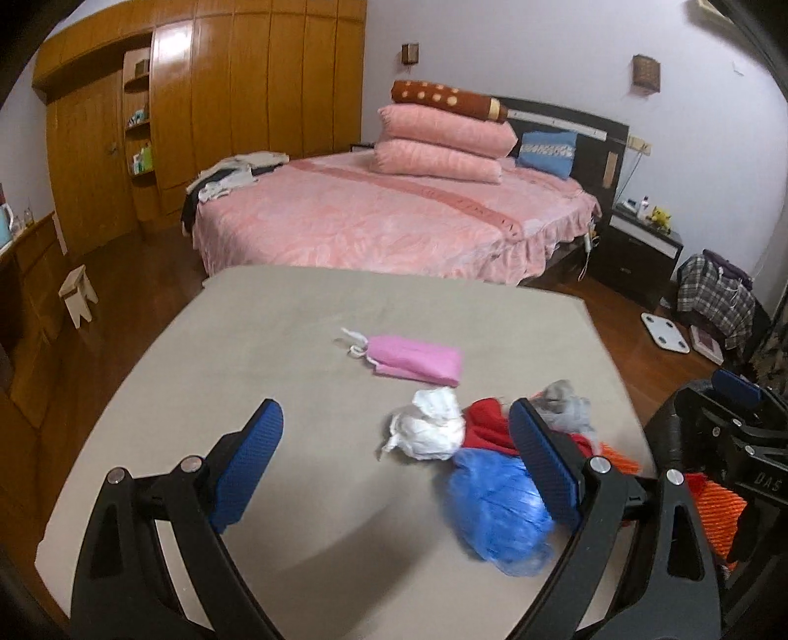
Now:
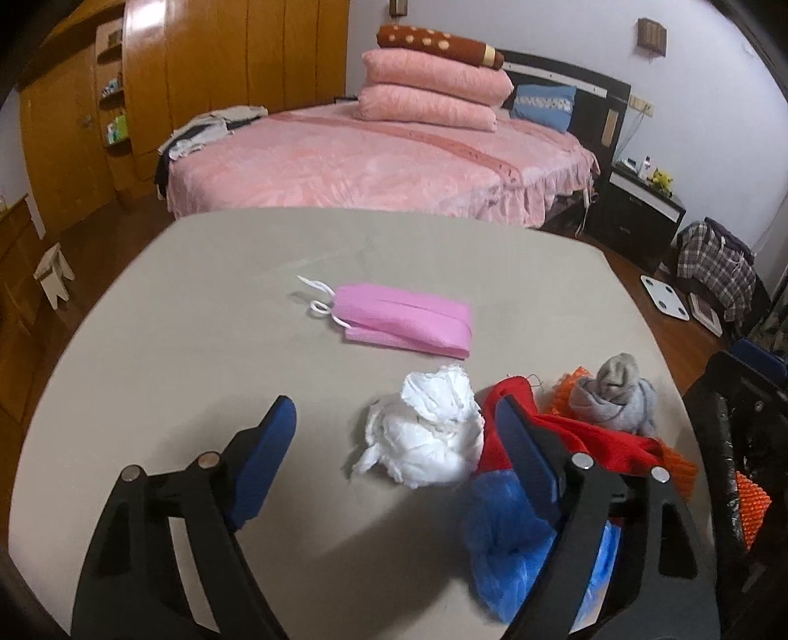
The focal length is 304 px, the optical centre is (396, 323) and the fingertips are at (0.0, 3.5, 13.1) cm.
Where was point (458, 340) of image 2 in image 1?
[451, 373]
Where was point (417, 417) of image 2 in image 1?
[423, 416]
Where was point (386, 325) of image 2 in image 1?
[403, 364]
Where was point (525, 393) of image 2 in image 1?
[495, 409]
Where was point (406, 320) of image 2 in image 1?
[416, 360]
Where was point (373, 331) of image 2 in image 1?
[394, 367]
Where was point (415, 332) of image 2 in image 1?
[422, 368]
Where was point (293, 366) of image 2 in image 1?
[337, 390]
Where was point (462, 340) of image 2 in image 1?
[454, 374]
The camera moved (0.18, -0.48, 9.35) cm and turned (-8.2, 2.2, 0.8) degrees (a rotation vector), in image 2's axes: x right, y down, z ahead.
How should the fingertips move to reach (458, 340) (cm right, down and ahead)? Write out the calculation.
Match in image 1: (451, 373)
Lens distortion: small
With the camera's turn undone = (451, 373) rotated by (8.2, -2.2, -0.8) degrees = (439, 328)
Disparity in x = 439 − 458 = -19 px
Pixels from centre = 439 − 396 = 43 px
Depth = (focal length × move right − pixels from centre × move ahead) / disparity = (304 × 0.18 − 43 × 9.35) / (-19) = (54.72 − 402.05) / (-19) = -347.33 / (-19) = 18.3 cm
Right of the camera = (x − centre x) × depth / focal length = (458 − 396) × 18.3 / 304 = 3.7 cm
Down from the camera = (y − centre y) × depth / focal length = (340 − 323) × 18.3 / 304 = 1.0 cm
Offset = (right, down, depth) − fingertips = (3.7, 1.0, 18.3) − (0.0, 3.5, 13.1) = (3.7, -2.5, 5.2) cm
Is that point where the fingertips would close? no
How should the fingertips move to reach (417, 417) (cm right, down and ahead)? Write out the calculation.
Match in image 1: (423, 416)
Lens distortion: small
With the camera's turn undone = (423, 416) rotated by (8.2, -2.2, -0.8) degrees = (412, 370)
Disparity in y = 370 − 417 = -47 px
Pixels from centre = 370 − 323 = 47 px
Depth = (focal length × move down − pixels from centre × move ahead) / disparity = (304 × (-0.48) − 47 × 9.35) / (-47) = (-145.92 − 439.45) / (-47) = -585.37 / (-47) = 12.5 cm
Right of the camera ≈ 0.9 cm
Down from the camera ≈ 4.0 cm
Offset = (right, down, depth) − fingertips = (0.9, 4.0, 12.5) − (0.0, 3.5, 13.1) = (0.9, 0.5, -0.6) cm
Is that point where the fingertips would close? yes
